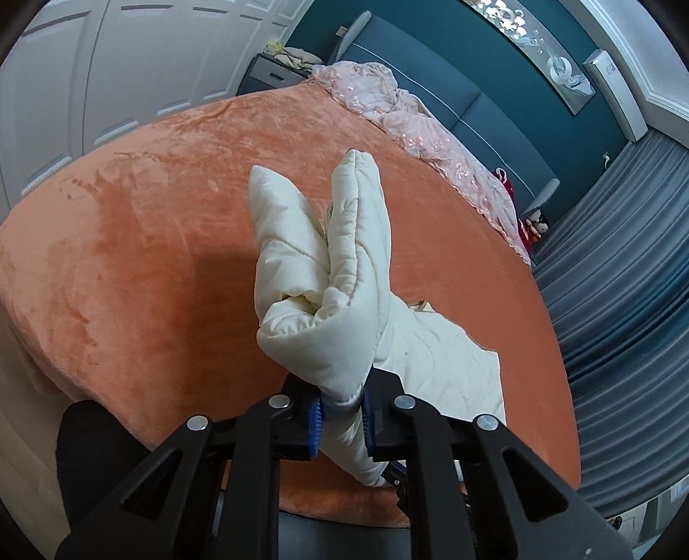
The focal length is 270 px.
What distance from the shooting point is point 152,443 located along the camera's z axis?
166mm

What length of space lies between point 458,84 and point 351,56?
29.59 inches

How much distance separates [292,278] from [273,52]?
2.057 meters

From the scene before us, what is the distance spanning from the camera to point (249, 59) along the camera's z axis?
130.2cm

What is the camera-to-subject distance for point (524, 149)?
1553 mm

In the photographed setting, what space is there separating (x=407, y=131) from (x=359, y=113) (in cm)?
27.0

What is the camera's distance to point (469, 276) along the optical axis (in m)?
0.763

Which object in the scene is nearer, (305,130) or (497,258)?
(305,130)

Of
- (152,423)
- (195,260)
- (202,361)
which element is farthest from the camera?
(195,260)

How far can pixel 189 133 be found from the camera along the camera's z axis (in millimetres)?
428

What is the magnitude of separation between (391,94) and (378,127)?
0.249m

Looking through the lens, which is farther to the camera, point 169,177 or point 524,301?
point 524,301

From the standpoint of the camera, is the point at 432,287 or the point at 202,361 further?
the point at 432,287

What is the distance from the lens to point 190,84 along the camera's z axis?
99.9 cm

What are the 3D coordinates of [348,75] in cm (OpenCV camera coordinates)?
(2.6, -114.5, 120.2)

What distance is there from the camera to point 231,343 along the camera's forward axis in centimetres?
27.6

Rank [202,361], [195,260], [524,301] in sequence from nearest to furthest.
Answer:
[202,361]
[195,260]
[524,301]

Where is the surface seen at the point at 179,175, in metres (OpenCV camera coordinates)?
(-0.269, -0.171, 0.360)

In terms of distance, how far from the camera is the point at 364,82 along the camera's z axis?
3.958 feet

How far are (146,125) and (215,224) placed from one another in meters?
0.329

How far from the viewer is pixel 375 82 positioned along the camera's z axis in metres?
1.212

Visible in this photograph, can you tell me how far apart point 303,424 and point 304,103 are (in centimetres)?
111.6

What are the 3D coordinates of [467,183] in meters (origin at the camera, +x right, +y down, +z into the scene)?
(0.723, -0.565, 1.410)
